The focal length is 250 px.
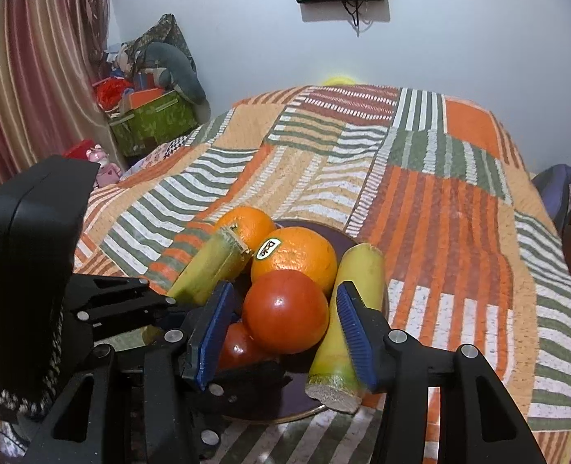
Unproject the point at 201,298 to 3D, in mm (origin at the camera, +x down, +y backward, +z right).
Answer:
(48, -171, -60)

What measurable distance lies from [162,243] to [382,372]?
0.310m

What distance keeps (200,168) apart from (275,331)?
368 millimetres

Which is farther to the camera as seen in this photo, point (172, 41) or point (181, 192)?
point (172, 41)

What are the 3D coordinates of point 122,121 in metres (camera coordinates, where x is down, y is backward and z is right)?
(-0.670, -1.203, -0.996)

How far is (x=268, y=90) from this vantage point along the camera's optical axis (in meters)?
1.249

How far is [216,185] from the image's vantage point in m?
0.389

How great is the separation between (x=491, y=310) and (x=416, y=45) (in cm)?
115.4

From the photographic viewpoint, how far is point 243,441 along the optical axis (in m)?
0.123

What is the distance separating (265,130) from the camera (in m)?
0.435

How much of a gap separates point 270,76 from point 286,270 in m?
1.351

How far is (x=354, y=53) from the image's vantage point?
36.69 inches

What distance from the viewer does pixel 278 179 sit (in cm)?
36.8

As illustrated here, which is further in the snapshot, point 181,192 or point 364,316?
point 181,192

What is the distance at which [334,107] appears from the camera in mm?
446

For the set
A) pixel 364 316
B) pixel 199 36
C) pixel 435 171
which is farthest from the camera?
pixel 199 36

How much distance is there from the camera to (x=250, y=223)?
8.74 inches

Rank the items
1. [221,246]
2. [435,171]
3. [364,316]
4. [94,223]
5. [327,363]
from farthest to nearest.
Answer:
[94,223] > [435,171] > [221,246] > [327,363] > [364,316]

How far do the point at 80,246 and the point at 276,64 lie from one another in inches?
49.18

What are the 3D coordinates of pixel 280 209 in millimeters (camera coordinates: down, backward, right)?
(-28, -321, -6)

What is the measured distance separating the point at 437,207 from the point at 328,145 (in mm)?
207

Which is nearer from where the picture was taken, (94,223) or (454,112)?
(94,223)

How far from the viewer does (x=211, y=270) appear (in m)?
0.173
